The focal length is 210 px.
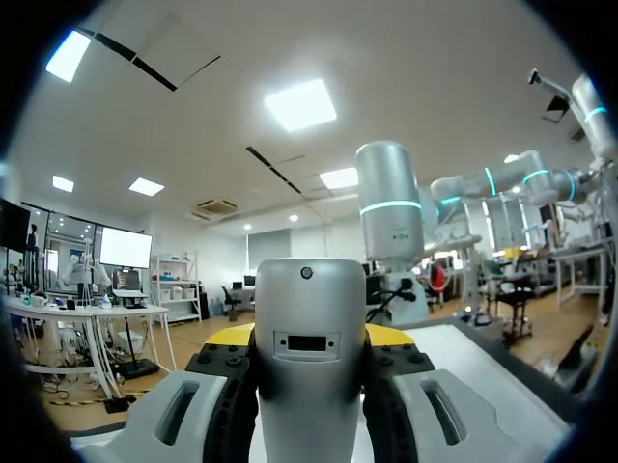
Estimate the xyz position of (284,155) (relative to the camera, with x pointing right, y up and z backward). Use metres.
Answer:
(-0.415, 1.162, -2.685)

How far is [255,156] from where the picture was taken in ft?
8.54

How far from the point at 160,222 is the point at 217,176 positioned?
2.34 metres

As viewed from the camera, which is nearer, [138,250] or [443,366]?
[443,366]

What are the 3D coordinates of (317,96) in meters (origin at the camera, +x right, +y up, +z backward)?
(0.031, 1.347, -1.607)

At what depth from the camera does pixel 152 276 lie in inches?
132.30

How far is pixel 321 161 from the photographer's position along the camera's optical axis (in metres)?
2.91

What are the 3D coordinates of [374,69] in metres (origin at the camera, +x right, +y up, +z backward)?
(0.548, 1.539, -1.330)

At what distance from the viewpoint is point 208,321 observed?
13.315ft

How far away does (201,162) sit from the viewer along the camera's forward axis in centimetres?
247.2

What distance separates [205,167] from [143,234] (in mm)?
1449

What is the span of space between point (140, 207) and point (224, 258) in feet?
9.14

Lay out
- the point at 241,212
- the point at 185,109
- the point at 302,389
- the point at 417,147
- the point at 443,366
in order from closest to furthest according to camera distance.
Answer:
the point at 302,389 → the point at 443,366 → the point at 185,109 → the point at 417,147 → the point at 241,212

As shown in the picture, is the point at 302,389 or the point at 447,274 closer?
the point at 302,389

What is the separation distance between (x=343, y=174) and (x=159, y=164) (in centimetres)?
295.7

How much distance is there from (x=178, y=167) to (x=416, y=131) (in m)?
3.40

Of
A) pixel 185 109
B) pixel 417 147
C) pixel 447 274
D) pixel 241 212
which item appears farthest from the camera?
pixel 241 212

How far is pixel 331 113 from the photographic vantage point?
1.85m

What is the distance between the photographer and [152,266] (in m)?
3.43

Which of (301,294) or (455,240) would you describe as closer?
(301,294)

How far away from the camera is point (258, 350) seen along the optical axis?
7.7 cm

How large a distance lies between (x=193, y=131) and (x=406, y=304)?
8.459 ft

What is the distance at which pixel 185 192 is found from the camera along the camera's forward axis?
3184mm
